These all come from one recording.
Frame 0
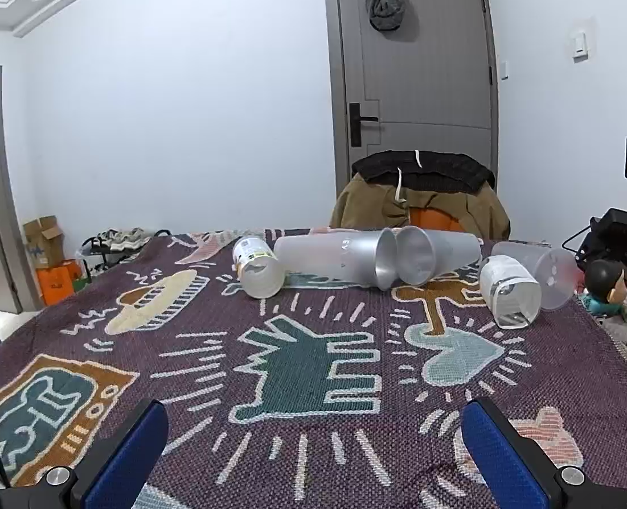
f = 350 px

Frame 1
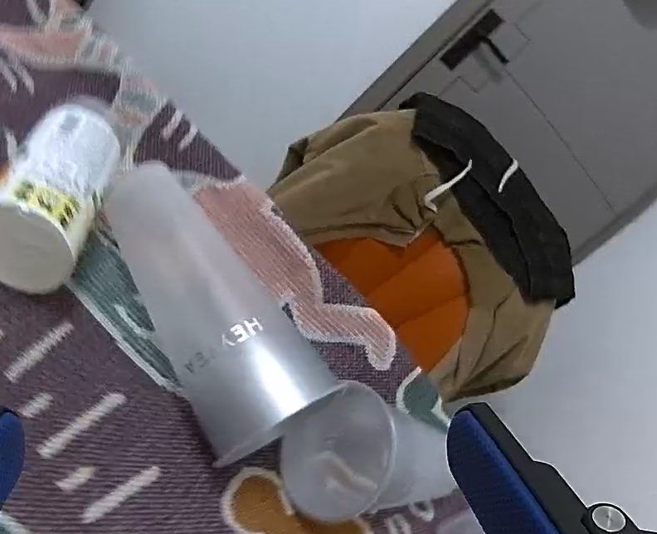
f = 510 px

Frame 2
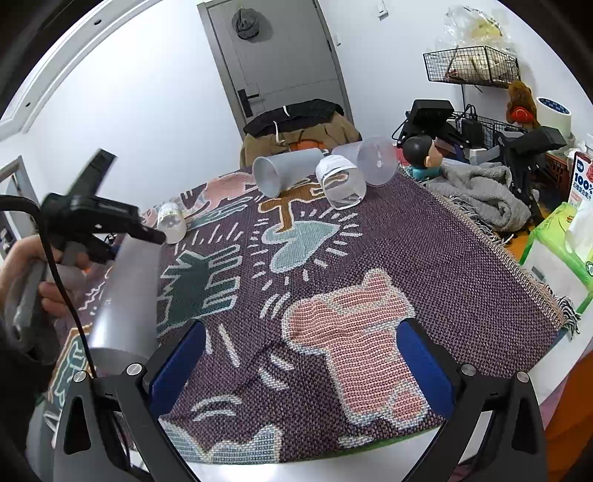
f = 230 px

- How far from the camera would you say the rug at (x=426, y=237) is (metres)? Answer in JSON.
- {"result_m": 0.23}
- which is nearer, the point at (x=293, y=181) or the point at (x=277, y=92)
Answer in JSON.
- {"result": "point at (x=293, y=181)"}
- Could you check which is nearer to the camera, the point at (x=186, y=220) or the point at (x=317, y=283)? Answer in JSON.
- {"result": "point at (x=317, y=283)"}
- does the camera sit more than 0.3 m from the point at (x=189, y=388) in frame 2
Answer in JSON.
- {"result": false}
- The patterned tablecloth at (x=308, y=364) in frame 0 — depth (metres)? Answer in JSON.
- {"result_m": 0.33}
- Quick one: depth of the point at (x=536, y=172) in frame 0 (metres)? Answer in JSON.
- {"result_m": 1.25}
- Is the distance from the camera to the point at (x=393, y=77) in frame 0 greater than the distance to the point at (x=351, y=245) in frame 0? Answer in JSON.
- {"result": true}
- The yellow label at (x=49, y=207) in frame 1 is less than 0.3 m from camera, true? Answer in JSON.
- {"result": true}
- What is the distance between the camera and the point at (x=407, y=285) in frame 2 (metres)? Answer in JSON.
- {"result_m": 0.20}
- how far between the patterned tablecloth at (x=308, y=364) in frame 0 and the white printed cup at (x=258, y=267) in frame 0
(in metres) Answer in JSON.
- {"result_m": 0.17}
